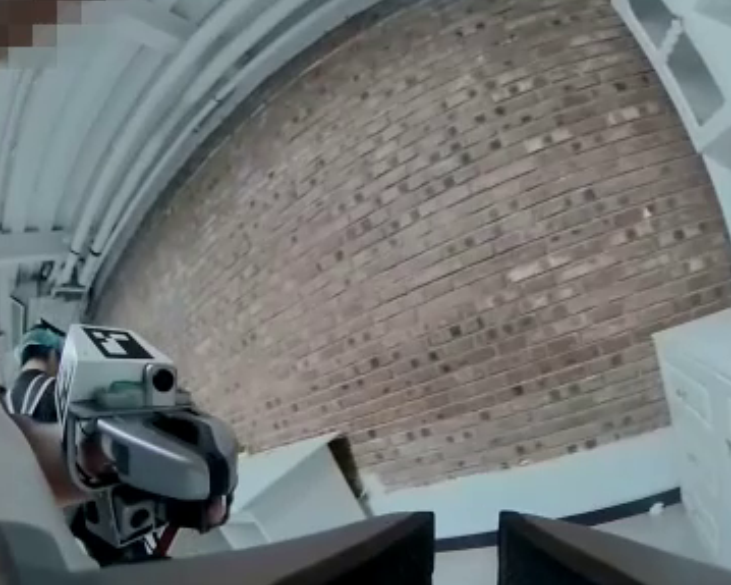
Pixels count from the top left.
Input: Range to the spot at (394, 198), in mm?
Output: 1233 millimeters
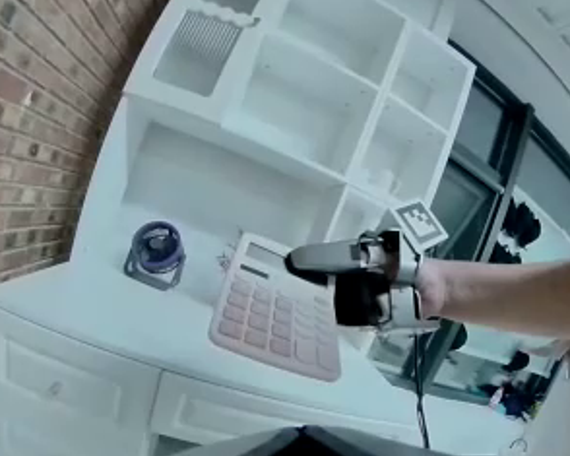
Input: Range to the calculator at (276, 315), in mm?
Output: 256 millimeters
